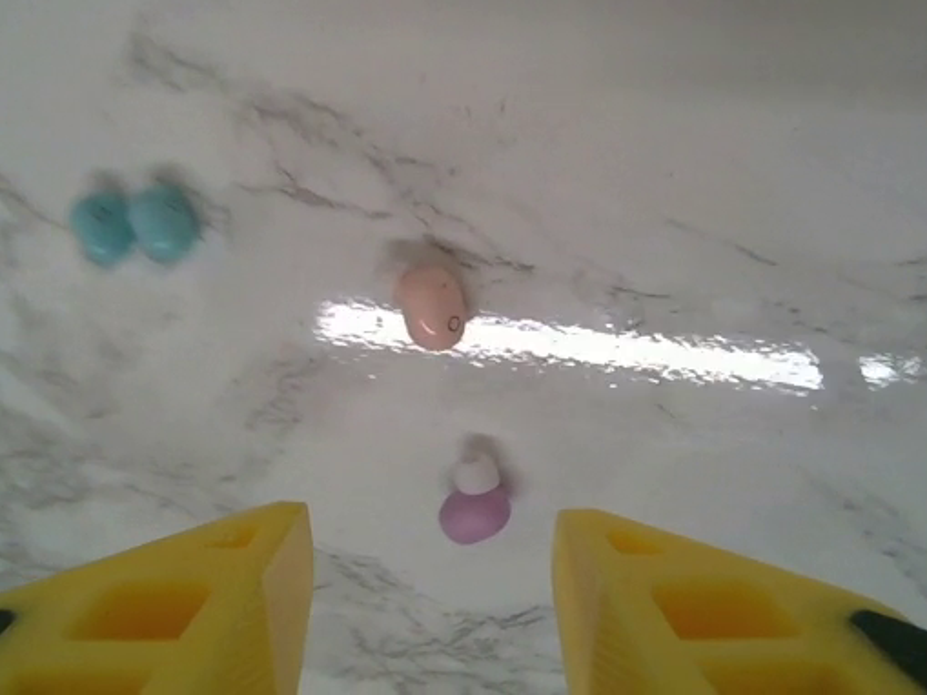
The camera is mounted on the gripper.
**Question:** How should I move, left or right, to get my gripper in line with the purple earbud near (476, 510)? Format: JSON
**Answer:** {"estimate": "right"}

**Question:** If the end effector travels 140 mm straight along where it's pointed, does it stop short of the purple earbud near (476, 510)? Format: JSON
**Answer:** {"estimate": false}

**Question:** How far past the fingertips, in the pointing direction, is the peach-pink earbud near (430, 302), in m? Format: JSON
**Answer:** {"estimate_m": 0.087}

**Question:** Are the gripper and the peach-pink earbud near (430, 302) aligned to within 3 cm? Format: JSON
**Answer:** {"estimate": true}

